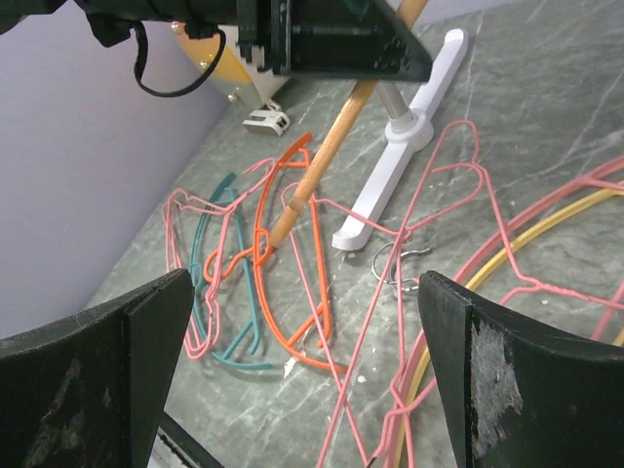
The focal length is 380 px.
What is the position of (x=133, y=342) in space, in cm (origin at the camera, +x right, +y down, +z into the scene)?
(-5.0, 3.0, 10.2)

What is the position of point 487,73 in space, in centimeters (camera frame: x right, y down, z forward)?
(22.1, -20.8, 50.2)

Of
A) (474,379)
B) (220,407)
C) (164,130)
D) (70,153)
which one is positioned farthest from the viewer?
(164,130)

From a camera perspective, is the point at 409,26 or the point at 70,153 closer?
the point at 409,26

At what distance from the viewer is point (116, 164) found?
2.470ft

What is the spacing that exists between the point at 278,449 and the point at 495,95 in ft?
1.543

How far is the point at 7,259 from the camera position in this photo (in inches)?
25.34

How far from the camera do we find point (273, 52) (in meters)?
0.206

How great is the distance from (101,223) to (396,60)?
71.6 cm

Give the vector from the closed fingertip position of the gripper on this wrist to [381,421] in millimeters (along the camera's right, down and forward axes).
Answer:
(57, 147, 178)

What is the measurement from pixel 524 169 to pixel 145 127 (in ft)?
2.325

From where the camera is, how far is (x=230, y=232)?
0.601 meters

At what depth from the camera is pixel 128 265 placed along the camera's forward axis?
716 millimetres

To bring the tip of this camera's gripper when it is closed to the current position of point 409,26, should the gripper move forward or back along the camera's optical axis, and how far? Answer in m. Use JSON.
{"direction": "forward", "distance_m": 0.060}

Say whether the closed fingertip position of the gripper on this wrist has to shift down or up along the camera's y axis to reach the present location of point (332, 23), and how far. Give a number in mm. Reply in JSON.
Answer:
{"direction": "up", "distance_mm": 126}

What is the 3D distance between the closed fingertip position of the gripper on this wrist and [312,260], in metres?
0.328

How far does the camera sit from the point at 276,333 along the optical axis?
42.1 centimetres

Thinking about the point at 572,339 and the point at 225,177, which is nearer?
the point at 572,339

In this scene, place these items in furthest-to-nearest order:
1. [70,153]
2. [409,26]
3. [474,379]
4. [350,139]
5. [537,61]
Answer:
1. [70,153]
2. [350,139]
3. [537,61]
4. [409,26]
5. [474,379]

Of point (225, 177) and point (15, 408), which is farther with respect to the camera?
point (225, 177)

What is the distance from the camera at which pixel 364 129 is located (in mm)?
573

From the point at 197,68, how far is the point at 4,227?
1.615 ft

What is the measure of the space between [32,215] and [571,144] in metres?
0.807

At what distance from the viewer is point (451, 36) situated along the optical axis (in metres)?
0.545

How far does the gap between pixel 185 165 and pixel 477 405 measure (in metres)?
0.863

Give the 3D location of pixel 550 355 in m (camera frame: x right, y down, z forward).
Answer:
(0.040, 0.021, 0.065)

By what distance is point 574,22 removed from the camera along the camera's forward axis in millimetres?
470
